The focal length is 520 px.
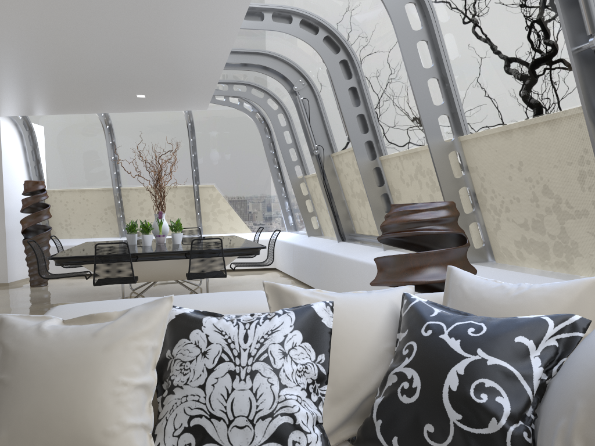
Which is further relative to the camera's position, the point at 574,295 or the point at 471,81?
the point at 471,81

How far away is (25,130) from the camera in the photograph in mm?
9639

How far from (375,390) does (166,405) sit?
646mm

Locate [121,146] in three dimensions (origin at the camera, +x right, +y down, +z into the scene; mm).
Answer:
(-3422, -1494, 9998)

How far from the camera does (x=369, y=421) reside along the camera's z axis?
1.55 meters

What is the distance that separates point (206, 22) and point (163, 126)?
218 inches

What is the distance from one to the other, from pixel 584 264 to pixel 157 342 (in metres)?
2.77

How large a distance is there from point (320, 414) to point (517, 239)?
2.76 meters

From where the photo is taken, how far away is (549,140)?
10.3 ft

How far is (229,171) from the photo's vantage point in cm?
1018

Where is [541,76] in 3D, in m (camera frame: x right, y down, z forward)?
(1.48, -0.89, 3.12)

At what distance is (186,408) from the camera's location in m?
1.44

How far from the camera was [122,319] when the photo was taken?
153 centimetres

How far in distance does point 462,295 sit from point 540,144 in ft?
5.89

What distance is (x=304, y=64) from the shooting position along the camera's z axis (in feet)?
21.5

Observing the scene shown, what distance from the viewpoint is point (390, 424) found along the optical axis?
148 centimetres

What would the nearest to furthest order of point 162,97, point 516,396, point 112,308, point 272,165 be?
point 516,396 < point 112,308 < point 162,97 < point 272,165

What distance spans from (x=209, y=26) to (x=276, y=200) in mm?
5854

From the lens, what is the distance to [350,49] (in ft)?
17.6

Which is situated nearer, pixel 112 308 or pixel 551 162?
pixel 112 308

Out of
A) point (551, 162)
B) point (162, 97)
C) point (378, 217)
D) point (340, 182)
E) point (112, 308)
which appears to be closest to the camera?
point (112, 308)

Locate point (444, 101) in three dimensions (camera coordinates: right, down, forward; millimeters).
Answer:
(1146, -946, 4023)

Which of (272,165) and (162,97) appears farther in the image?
(272,165)
